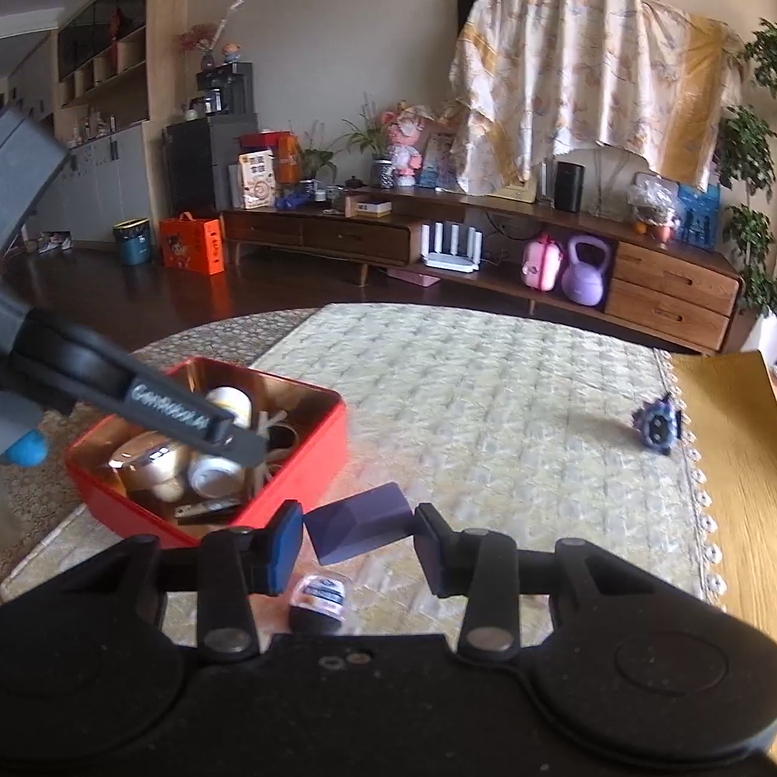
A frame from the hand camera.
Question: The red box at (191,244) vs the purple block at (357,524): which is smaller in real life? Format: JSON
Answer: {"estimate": "purple block"}

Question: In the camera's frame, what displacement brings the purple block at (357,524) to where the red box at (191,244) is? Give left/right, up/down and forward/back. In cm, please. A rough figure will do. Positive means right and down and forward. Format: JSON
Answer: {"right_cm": -95, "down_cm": -96, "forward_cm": 212}

